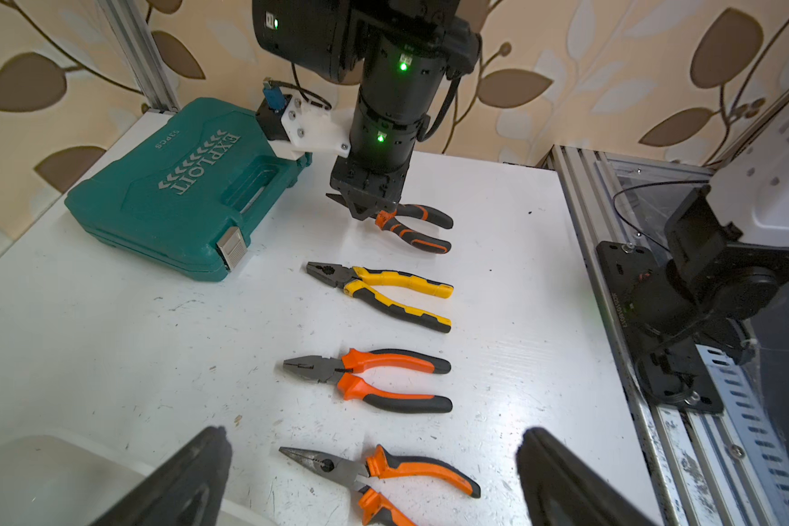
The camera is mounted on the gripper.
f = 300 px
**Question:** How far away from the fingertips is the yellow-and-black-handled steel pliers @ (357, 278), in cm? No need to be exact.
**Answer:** 25 cm

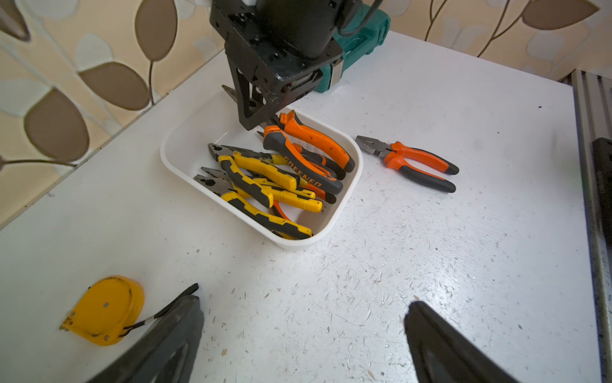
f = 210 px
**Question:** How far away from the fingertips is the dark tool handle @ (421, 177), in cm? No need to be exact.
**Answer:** 29 cm

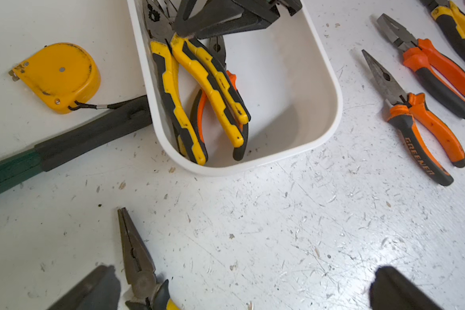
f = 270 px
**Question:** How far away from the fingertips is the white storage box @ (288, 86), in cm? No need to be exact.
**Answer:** 23 cm

